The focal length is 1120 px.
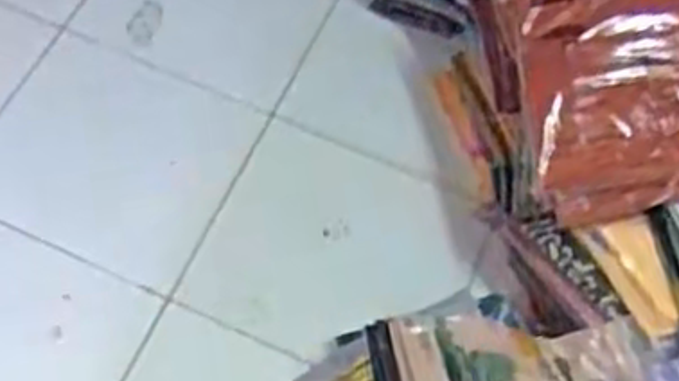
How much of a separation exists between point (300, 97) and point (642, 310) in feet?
2.154

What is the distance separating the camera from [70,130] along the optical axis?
6.038ft

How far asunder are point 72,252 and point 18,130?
253 mm

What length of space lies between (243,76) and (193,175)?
232mm

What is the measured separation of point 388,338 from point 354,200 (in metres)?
0.355

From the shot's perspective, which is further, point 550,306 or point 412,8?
point 412,8

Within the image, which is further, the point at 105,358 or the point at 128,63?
the point at 128,63

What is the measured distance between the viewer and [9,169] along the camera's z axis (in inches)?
69.55

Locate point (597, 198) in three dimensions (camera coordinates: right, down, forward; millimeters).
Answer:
(343, 11, 1578)

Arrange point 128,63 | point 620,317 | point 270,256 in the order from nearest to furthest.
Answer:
point 620,317 < point 270,256 < point 128,63

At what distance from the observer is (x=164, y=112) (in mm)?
1871

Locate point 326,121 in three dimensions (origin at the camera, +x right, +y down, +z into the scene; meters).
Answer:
(-0.024, -0.115, 1.874)

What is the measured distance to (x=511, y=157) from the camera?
171.2 cm

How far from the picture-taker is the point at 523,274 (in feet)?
5.422

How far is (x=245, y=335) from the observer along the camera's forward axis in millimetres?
1643

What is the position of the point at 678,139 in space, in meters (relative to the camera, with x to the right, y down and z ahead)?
(0.441, -0.068, 1.558)

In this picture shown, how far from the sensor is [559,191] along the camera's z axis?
5.240 feet

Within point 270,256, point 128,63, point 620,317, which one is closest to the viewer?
point 620,317

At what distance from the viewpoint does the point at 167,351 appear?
64.24 inches

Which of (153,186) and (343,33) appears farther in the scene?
(343,33)

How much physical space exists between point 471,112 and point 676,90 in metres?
0.354

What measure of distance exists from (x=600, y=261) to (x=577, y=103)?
0.215 m

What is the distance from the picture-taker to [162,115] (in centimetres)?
186.6
